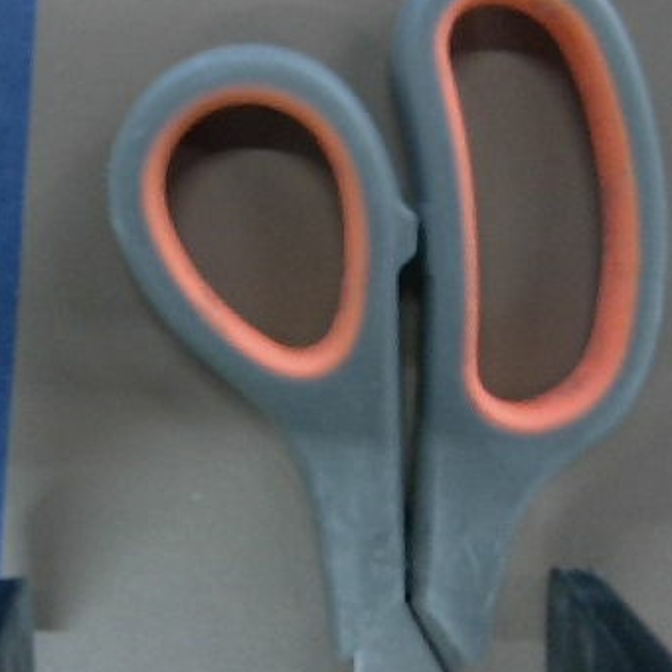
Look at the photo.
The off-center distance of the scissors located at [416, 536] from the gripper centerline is 1.9 cm to the right.
